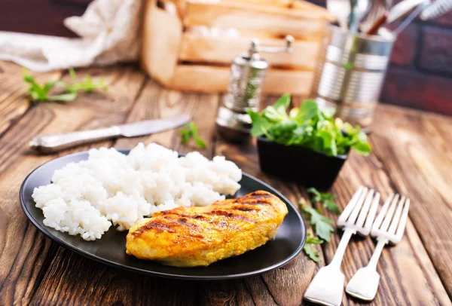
### farther from camera: the black plate near (117, 239) or the metal knife near (105, 134)?
I'd go with the metal knife.

### Planning a pinch grasp on the metal fork near (383, 237): how wide is it?
The metal fork near (383, 237): about 2.6 centimetres.

### hmm, the black plate near (117, 239) or the metal knife near (105, 134), which one is actually larger
The black plate comes out bigger.

### How long does the grilled chicken fillet near (207, 230) measure from end to end?
I'd put the grilled chicken fillet near (207, 230) at 13.9 centimetres.

